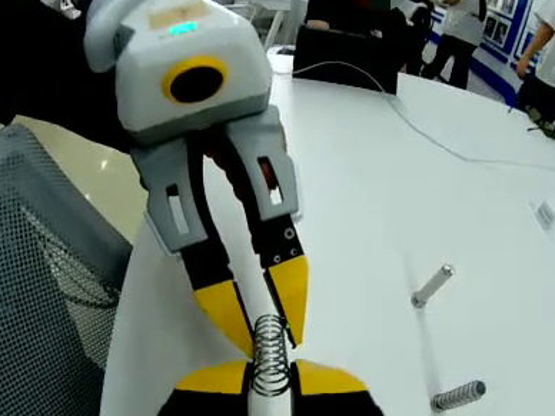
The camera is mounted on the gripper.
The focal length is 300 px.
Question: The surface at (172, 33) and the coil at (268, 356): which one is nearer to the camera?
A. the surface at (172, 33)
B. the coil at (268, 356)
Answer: A

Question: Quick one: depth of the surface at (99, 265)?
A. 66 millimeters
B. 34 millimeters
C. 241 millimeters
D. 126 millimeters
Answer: C

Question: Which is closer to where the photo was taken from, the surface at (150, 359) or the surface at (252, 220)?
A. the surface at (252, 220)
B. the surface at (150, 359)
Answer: A

